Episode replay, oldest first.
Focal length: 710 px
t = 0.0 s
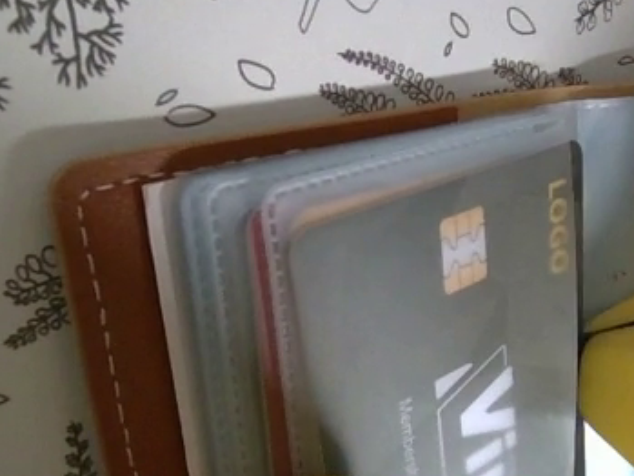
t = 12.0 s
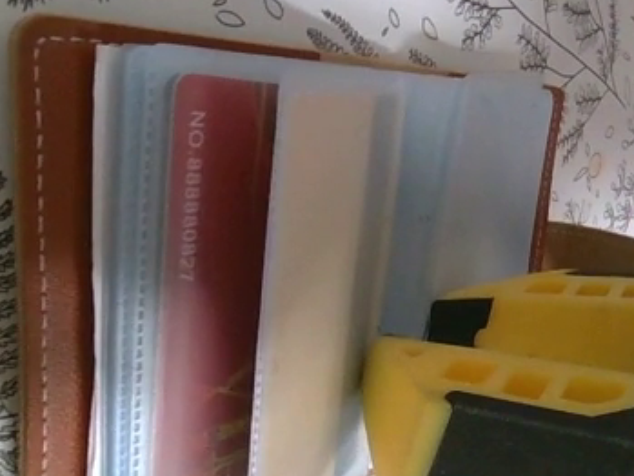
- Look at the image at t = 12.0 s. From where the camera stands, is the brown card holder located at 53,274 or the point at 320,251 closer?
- The brown card holder located at 53,274.
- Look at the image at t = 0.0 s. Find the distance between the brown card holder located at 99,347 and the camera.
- 3.2 inches.
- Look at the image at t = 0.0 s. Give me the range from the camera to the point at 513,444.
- 4.4 inches.
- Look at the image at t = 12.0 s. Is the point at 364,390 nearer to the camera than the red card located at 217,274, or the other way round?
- The red card located at 217,274.
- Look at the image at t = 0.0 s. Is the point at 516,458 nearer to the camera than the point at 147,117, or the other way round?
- The point at 147,117.
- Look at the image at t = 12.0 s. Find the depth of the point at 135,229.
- 4.4 inches.
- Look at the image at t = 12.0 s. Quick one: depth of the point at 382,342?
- 6.1 inches.
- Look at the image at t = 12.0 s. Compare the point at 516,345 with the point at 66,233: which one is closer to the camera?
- The point at 66,233.
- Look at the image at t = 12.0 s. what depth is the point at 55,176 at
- 4.2 inches.
